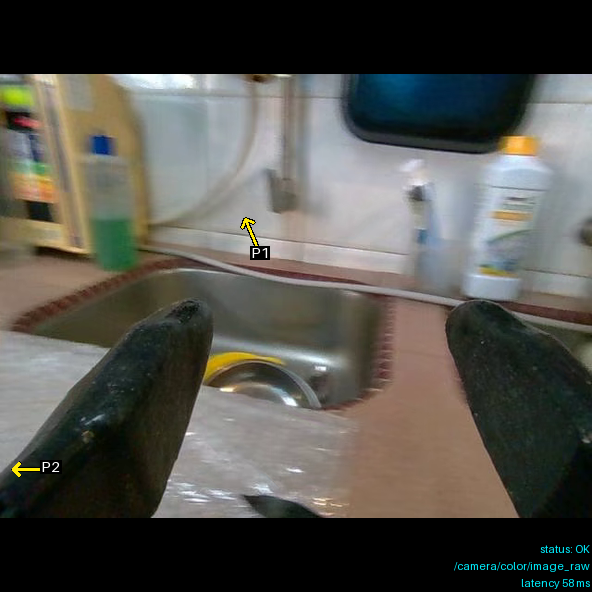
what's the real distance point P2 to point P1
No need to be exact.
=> About 669 mm
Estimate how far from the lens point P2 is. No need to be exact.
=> About 50 mm
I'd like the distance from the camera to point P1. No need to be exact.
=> About 698 mm
